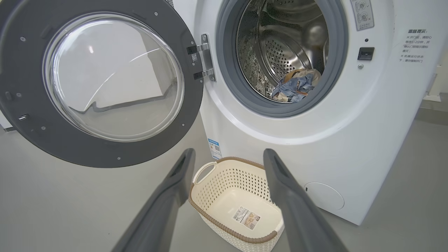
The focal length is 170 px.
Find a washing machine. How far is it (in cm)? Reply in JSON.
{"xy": [117, 65], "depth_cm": 36.8}
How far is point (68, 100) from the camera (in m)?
0.34
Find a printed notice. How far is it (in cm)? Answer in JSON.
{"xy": [246, 217], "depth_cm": 52.3}
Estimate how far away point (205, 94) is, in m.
0.58
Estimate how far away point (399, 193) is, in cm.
50.5
